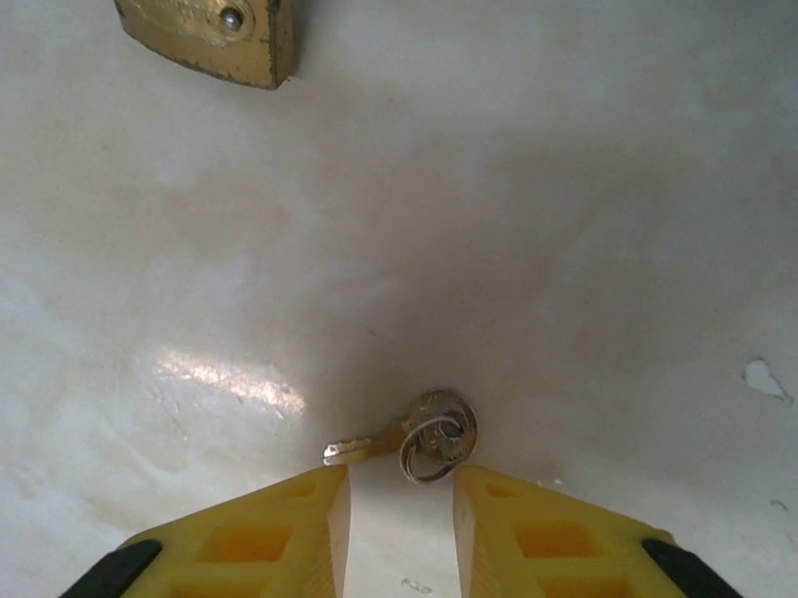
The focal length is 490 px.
Is it accurate to tell a viewer of this photo that the padlock sits on the right side of the key @ column 418, row 441?
a: no
b: yes
a
Which edge of the photo, right or left, is the padlock nearer to?
a: right
b: left
b
Suppose the image is a map with north at the bottom. Is the padlock north of the key @ column 418, row 441?
a: yes
b: no
b
If a scanner read this picture from top to bottom, which of the padlock or the key @ column 418, row 441 would get scanned last?
a: the key
b: the padlock
a
